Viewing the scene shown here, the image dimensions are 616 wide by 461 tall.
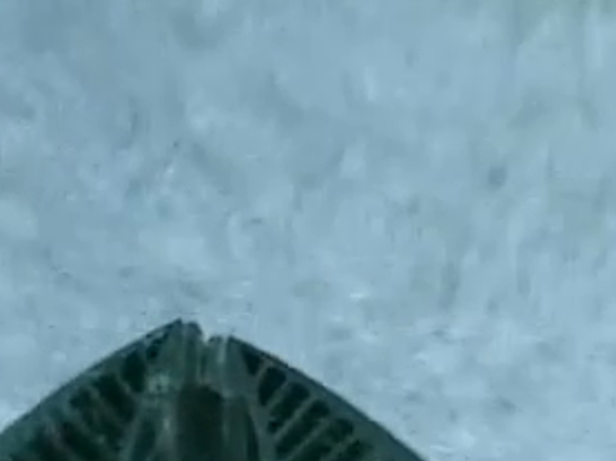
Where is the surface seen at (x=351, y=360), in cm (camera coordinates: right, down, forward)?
(1.0, 2.9, 22.4)

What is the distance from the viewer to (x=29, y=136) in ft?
0.682

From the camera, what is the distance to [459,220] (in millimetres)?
223

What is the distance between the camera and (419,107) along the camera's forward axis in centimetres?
21.9

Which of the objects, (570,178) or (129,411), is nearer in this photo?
(129,411)

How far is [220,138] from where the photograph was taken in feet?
0.700

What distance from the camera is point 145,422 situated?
108 millimetres

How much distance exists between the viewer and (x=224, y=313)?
0.218 m

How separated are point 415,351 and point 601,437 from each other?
0.049 metres

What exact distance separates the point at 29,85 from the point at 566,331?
130 mm

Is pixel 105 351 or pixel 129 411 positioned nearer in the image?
pixel 129 411

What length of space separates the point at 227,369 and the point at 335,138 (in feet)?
0.352

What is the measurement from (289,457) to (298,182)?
0.118 meters

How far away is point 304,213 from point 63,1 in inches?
2.69

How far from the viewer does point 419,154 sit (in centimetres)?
22.0

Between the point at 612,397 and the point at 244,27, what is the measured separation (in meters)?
0.119

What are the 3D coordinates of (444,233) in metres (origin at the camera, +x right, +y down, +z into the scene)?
(0.030, 0.001, 0.223)

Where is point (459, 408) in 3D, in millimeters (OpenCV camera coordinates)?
(34, 40, 229)

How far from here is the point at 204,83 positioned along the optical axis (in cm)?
21.1

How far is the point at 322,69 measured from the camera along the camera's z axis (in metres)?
0.215

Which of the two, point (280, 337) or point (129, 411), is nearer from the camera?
point (129, 411)
